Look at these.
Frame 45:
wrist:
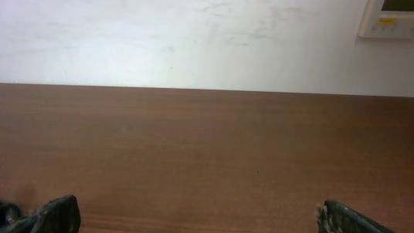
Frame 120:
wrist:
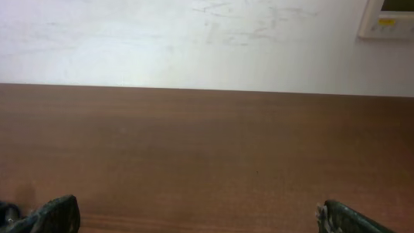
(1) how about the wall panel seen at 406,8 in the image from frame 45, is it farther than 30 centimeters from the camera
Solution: Yes
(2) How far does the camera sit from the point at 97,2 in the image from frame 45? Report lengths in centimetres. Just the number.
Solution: 53
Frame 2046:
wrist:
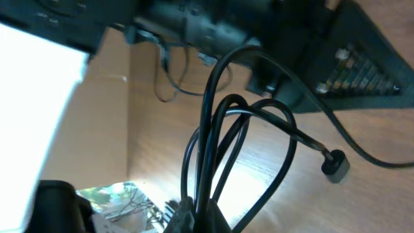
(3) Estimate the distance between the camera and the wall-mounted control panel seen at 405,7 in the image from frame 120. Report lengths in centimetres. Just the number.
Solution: 52
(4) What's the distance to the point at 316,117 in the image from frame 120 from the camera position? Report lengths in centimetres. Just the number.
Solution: 52
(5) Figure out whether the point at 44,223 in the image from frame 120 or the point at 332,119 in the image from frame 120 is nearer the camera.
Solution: point at 44,223 in the image from frame 120
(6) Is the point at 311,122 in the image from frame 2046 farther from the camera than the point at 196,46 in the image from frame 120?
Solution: No
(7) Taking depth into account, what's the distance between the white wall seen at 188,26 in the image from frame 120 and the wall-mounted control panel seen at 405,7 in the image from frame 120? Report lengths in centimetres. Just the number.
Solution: 45
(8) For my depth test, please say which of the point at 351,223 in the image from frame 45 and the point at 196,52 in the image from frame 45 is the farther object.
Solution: point at 196,52 in the image from frame 45
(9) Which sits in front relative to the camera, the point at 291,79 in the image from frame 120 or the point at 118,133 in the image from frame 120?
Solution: point at 118,133 in the image from frame 120
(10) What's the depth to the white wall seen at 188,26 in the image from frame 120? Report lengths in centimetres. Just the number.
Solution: 56
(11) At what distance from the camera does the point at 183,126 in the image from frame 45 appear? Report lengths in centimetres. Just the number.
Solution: 47
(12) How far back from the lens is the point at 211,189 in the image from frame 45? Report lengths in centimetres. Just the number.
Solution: 33
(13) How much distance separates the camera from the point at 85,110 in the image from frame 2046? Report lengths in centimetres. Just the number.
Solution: 86
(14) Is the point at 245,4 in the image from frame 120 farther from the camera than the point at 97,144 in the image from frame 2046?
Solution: No
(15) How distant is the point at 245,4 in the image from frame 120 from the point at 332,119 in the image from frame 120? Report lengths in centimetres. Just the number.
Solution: 30
